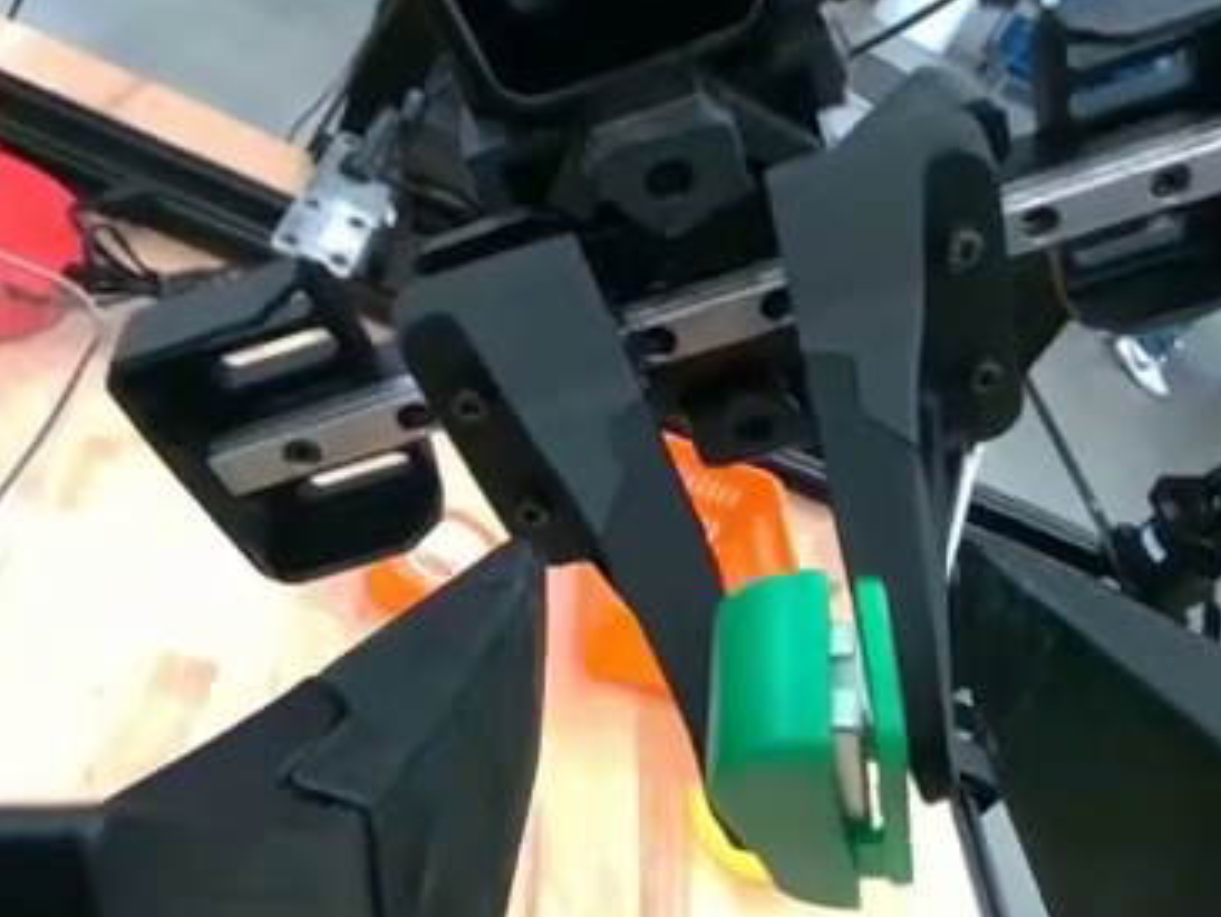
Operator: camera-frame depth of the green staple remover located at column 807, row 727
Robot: Roughly 8.7 centimeters
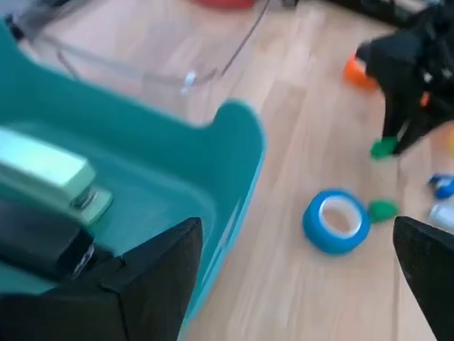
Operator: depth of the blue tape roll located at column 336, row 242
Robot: Roughly 27.8 centimeters
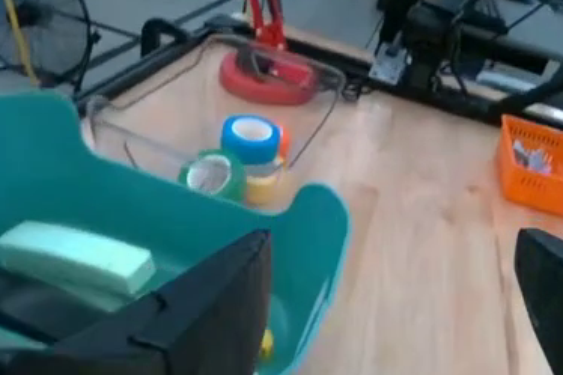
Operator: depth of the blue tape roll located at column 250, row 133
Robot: Roughly 50.9 centimeters
